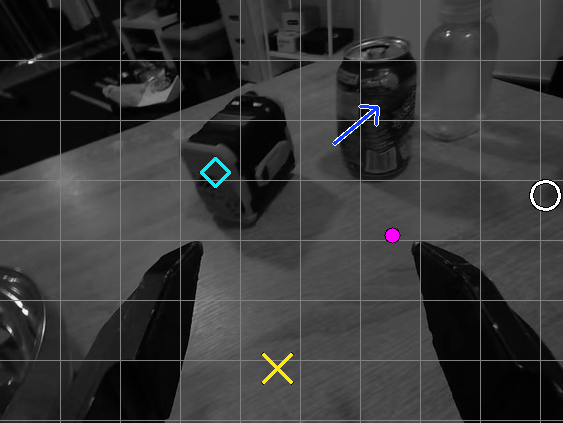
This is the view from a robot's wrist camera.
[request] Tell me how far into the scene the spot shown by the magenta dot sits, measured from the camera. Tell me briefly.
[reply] About 23.9 centimeters.
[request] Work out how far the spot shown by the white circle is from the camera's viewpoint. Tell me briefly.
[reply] Roughly 24.5 centimeters.
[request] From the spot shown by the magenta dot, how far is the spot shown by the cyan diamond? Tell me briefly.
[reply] Looks like 12.9 centimeters.
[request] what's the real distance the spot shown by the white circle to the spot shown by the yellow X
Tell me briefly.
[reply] ~21.9 centimeters
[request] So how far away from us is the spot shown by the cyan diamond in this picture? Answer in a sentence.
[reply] It's 23.9 centimeters away.
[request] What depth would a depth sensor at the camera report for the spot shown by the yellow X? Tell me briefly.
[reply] 18.1 centimeters.
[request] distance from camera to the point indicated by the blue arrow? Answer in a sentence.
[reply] That's 25.1 centimeters.
